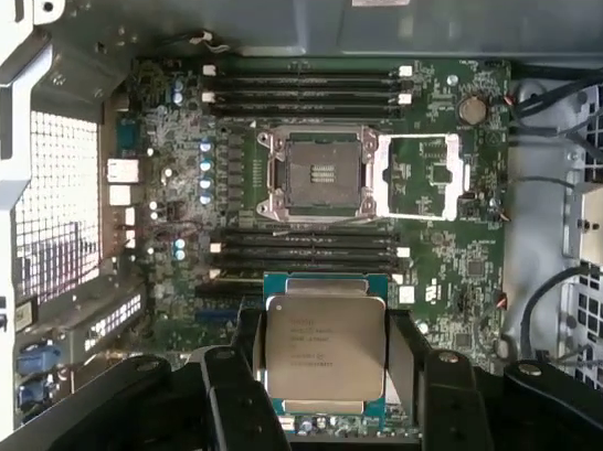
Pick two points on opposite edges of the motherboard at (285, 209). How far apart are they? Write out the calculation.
Actual span ≈ 28.8 cm
Edge pixels: (140, 207), (504, 214)
Span in the image = √((504 - 140)² + (214 - 207)²) = 364 px
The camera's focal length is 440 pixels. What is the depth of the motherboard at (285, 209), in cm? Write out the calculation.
Depth = focal length × actual span / span in the image = 440 × 28.8 / 364 = 34.8 cm
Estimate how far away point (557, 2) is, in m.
0.229
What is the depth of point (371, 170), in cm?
33.6
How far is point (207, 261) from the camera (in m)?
0.340
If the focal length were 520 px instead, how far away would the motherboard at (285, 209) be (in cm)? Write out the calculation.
Depth = focal length × actual span / span in the image = 520 × 28.8 / 364 = 41.1 cm
